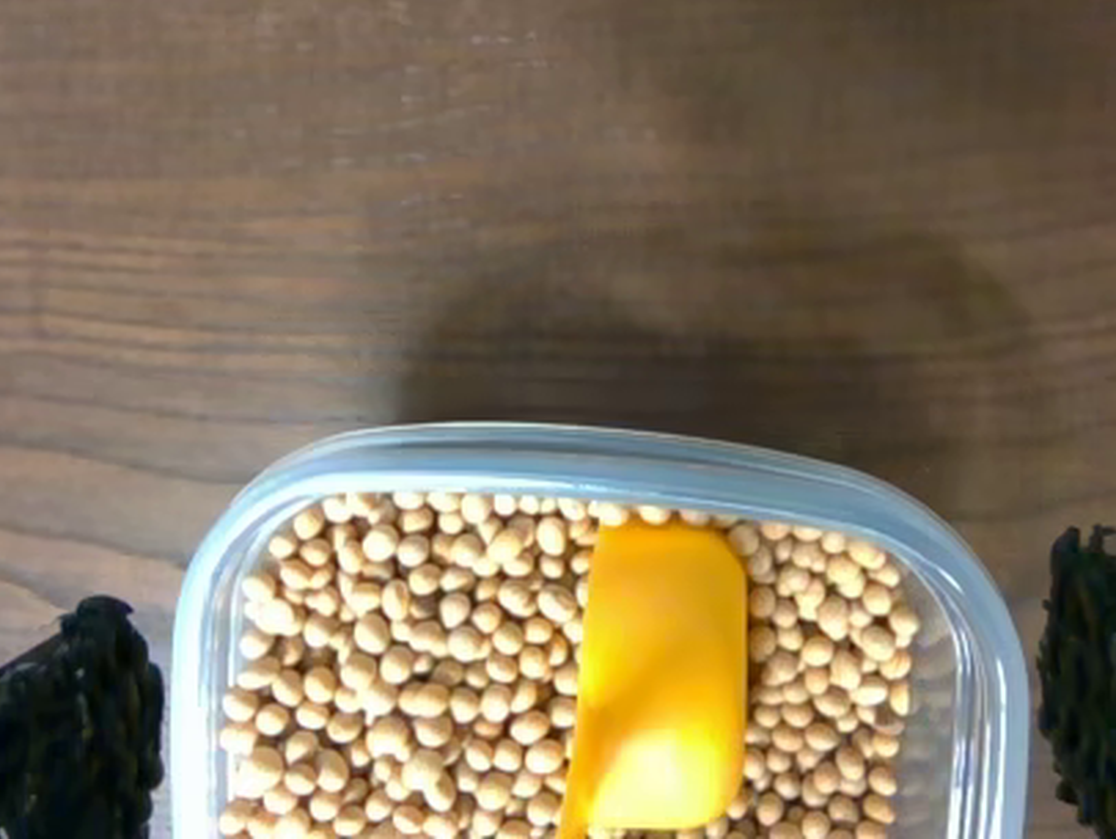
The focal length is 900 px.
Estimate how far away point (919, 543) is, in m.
0.15
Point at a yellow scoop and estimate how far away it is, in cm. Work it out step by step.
Position in the image: (652, 779)
Endpoints: (580, 677), (743, 696)
Apparent size = sqrt((743 - 580)**2 + (696 - 677)**2) = 164 px
Real size ~ 3.1 cm
Depth = focal length * real size / apparent size = 900 * 3.1 / 164 = 17.0 cm
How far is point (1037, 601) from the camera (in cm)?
22.4
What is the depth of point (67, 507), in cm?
25.2
